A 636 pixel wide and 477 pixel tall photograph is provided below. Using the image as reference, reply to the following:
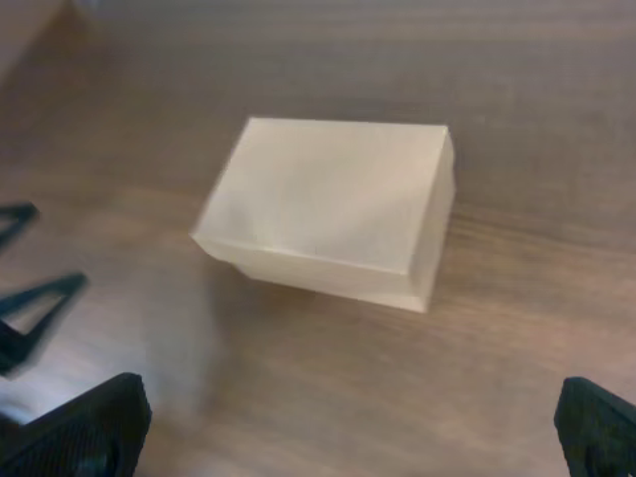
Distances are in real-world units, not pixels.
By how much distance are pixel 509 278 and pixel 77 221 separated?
1.837 feet

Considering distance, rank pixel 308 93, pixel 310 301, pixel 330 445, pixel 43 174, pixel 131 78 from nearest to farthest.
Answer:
pixel 330 445, pixel 310 301, pixel 308 93, pixel 43 174, pixel 131 78

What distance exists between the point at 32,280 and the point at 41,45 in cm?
59.5

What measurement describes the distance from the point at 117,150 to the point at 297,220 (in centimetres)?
43.2

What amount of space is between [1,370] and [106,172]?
0.376 meters

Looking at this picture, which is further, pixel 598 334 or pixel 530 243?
pixel 530 243

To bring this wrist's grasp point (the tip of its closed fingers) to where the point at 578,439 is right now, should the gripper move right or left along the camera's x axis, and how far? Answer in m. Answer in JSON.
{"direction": "right", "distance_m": 0.045}

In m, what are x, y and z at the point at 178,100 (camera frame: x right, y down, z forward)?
(-0.211, -0.210, 0.670)

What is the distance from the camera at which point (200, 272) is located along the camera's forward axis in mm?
499

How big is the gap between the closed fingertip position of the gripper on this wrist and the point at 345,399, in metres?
0.301

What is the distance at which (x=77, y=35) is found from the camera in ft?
2.935

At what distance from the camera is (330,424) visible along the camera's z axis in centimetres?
37.0

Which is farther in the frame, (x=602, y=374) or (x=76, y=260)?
(x=76, y=260)

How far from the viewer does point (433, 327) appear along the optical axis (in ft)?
1.234

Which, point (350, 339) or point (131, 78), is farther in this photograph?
point (131, 78)

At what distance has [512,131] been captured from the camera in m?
0.440

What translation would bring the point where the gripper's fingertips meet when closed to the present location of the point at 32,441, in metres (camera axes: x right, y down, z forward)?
(-0.050, -0.004, -0.028)

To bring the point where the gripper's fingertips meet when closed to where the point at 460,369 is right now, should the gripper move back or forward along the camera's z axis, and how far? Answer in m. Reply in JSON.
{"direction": "forward", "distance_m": 0.258}

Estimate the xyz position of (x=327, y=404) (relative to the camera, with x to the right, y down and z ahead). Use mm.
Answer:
(9, 146, 379)

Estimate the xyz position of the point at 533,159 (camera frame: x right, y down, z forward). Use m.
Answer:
(0.218, -0.080, 0.416)

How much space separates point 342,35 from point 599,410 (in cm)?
62.5

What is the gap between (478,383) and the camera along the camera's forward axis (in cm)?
34.2

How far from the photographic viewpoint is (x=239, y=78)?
2.113 ft

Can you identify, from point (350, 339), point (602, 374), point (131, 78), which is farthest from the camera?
point (131, 78)

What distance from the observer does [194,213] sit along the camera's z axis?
0.545 metres

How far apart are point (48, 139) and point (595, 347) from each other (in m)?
0.823

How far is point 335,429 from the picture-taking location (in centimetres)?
36.7
